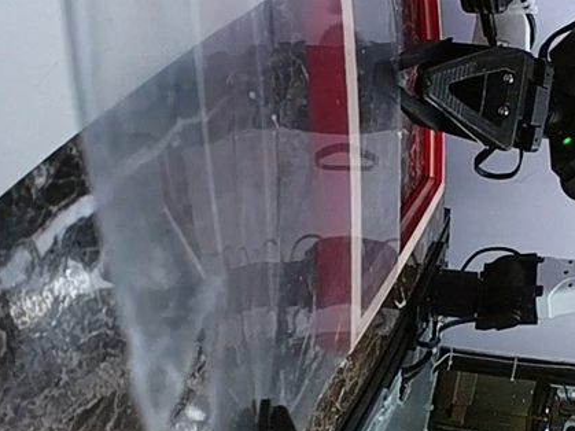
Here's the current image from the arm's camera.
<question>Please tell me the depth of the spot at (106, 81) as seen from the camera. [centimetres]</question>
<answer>Approx. 11.0 centimetres</answer>
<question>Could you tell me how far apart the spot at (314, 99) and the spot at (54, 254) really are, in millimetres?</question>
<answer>Approx. 149 millimetres</answer>
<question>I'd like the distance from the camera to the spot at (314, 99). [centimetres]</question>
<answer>Approx. 21.8 centimetres</answer>
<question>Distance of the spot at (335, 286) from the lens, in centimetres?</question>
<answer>Approx. 25.1 centimetres</answer>
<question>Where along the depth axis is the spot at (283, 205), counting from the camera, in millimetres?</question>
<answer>Approx. 205 millimetres</answer>
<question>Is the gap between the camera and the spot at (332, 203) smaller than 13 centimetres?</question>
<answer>No</answer>
